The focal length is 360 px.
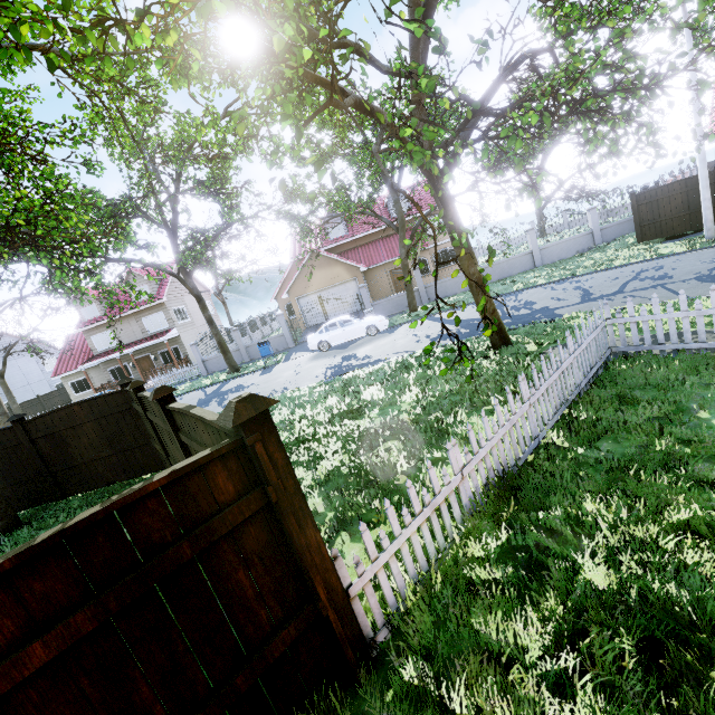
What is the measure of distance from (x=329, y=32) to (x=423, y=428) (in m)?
5.62

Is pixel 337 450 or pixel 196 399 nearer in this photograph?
pixel 337 450

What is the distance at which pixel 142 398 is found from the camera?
6.71m

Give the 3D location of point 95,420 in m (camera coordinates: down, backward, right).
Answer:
(1.62, -9.19, -6.73)

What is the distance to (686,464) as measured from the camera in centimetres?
394

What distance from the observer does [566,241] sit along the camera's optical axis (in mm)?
22281

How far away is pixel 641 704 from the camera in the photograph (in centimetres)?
211

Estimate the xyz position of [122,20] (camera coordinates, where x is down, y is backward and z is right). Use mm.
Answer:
(-3307, -3510, -2309)

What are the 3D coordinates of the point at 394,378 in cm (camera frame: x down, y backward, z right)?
(58, -1000, 105)

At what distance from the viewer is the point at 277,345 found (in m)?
25.0

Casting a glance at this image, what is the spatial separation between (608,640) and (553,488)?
165 cm

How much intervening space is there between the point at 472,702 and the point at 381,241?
1279 inches

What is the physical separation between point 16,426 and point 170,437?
6785 mm

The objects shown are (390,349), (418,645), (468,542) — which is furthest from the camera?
(390,349)

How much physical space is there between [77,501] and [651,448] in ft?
40.2

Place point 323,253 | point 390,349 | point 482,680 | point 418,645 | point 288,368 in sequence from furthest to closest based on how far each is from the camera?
point 323,253 → point 288,368 → point 390,349 → point 418,645 → point 482,680

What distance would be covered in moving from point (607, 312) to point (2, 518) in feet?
46.9

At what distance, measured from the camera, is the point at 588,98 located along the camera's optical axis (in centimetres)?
589

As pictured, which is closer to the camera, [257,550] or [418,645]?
[257,550]

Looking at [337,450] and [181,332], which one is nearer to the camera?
[337,450]

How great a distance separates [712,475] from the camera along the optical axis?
3.57 meters

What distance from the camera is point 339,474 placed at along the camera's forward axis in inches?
243

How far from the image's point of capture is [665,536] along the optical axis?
10.2 ft
